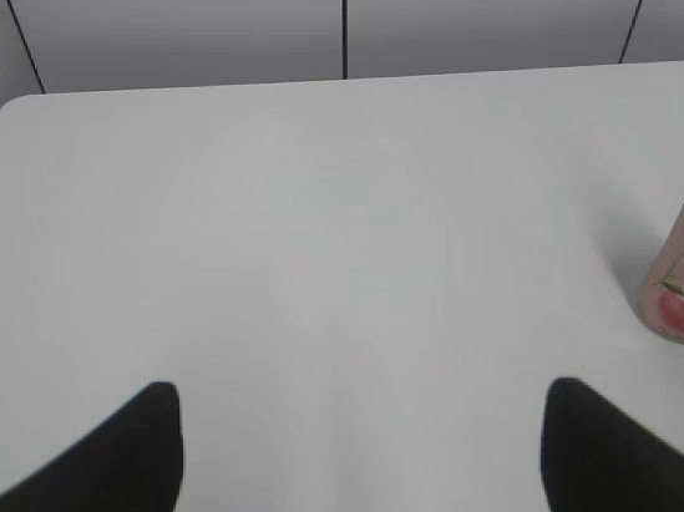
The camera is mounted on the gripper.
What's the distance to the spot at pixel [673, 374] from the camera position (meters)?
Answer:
Looks like 0.437 meters.
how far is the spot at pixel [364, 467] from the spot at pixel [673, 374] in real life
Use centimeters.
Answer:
Around 23.2 centimeters.
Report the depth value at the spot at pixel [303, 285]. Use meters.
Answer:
Around 0.496 meters.
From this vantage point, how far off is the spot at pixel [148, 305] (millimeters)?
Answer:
It's roughly 482 millimeters from the lens.
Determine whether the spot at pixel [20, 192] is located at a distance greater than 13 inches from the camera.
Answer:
Yes.
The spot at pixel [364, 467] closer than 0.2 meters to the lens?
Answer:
No.
